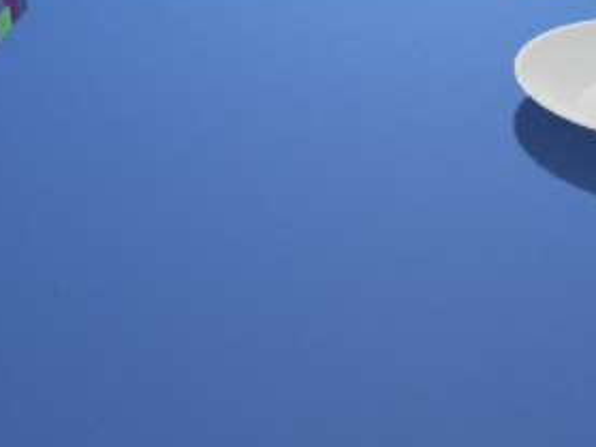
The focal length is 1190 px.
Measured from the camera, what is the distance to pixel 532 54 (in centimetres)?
62.9

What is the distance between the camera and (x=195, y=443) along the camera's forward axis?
0.405 m

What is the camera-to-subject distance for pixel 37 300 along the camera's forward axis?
481mm

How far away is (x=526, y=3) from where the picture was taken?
29.72 inches

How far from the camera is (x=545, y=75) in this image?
0.622 m
